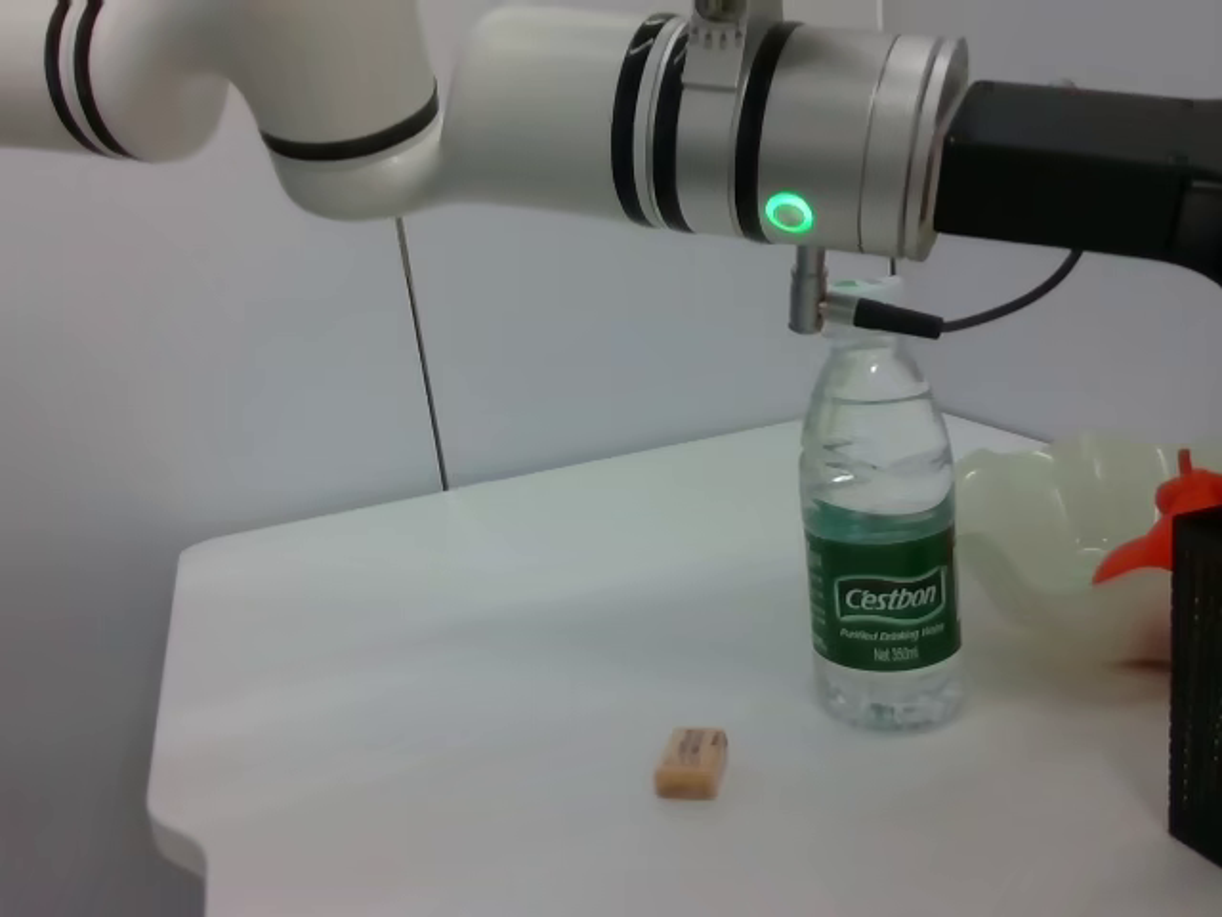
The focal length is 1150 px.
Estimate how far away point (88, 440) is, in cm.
81.5
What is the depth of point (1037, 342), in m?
0.828
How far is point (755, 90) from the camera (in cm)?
34.6
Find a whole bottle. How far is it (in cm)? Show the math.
Pixel: (879, 545)
Edge pixels: (870, 339), (888, 728)
Apparent size = √((888 - 870)² + (728 - 339)²) = 389 px
Real size ≈ 15.5 cm
Distance from the camera = focal length · real size / apparent size = 1150 · 15.5 / 389 = 45.8 cm
